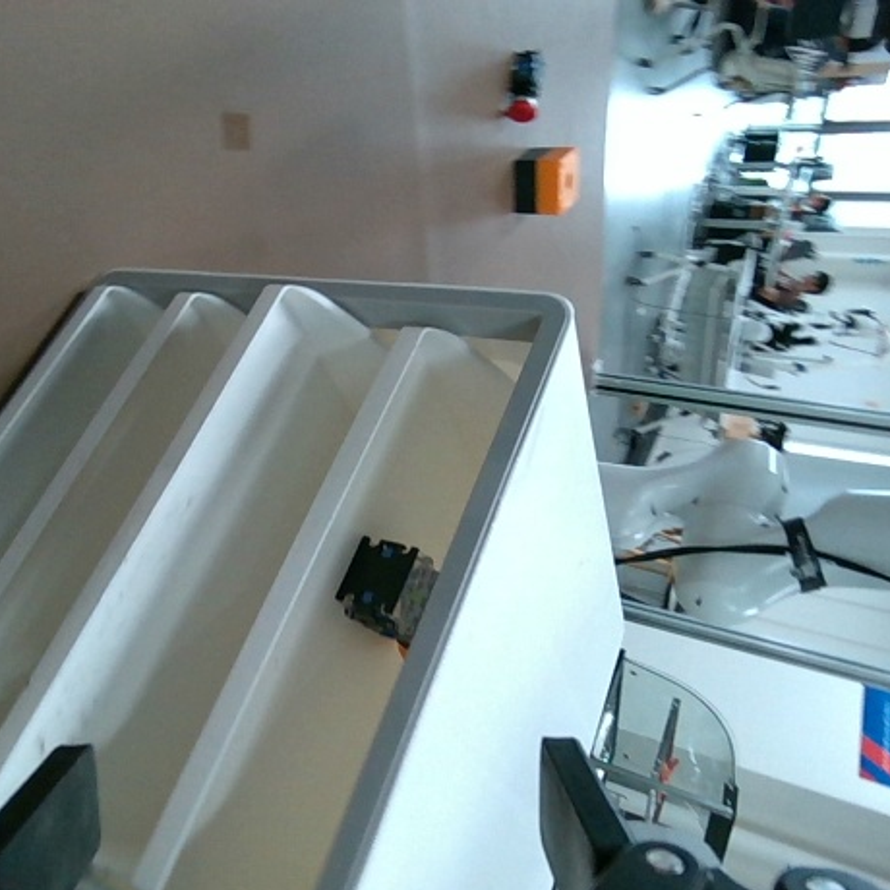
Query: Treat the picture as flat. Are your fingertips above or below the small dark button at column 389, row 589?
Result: below
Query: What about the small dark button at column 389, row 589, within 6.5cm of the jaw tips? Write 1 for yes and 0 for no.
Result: 0
